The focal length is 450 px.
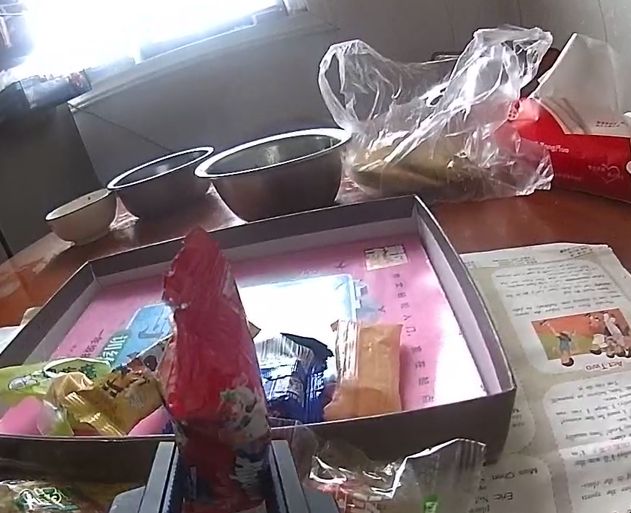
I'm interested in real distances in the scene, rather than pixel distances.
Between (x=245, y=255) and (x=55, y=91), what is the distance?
101.7cm

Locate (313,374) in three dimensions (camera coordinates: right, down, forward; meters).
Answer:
(0.000, 0.053, 0.196)

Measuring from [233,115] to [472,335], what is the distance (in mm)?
1305

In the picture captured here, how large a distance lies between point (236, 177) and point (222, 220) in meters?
0.13

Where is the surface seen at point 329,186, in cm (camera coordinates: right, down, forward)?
(1.6, -7.1, 44.7)

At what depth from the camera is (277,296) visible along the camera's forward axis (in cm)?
30.5

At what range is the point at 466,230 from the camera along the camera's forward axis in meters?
0.37

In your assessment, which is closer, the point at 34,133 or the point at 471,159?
the point at 471,159

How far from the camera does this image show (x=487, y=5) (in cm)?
120.3

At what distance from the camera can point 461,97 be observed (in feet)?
1.10

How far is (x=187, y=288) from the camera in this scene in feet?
0.30

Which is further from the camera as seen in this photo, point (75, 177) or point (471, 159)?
point (75, 177)

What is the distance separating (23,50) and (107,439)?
3.994 ft

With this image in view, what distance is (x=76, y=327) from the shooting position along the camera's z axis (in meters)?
0.32

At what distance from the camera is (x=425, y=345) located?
8.88 inches

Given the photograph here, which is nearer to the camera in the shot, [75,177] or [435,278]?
[435,278]

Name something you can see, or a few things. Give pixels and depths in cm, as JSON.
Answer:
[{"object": "red snack packet", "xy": [213, 356], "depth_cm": 9.1}]

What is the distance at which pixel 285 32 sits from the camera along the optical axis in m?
1.26
